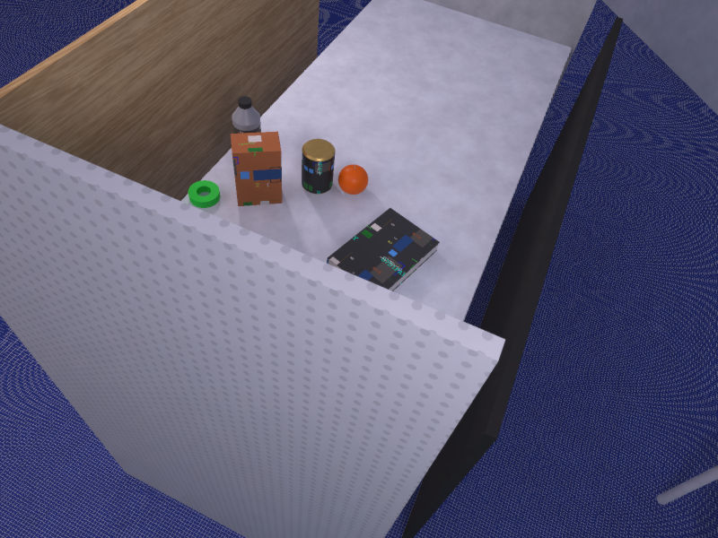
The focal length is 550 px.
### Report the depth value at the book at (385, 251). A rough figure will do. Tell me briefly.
About 46 inches.

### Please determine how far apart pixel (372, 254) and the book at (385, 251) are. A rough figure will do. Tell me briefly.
Around 1 inch.

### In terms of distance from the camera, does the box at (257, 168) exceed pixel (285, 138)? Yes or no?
No.

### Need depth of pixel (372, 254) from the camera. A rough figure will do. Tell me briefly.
Close to 46 inches.

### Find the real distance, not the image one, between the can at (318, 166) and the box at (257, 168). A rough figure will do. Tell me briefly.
They're about 5 inches apart.

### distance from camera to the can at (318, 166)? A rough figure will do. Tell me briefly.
About 48 inches from the camera.

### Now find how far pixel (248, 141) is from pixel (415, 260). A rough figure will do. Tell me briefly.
17 inches or so.

